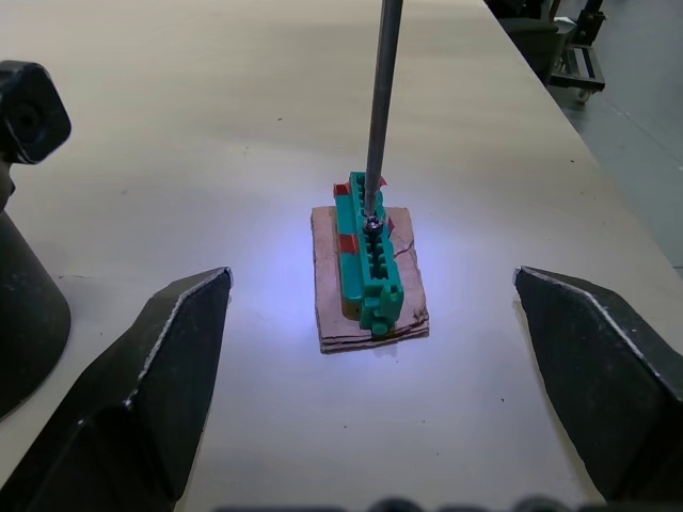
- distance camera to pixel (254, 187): 14.1 cm.
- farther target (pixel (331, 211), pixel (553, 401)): Pixel (331, 211).
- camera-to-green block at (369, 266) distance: 9.2 cm.
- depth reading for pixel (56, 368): 9.4 cm.
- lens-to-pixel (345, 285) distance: 9.3 cm.
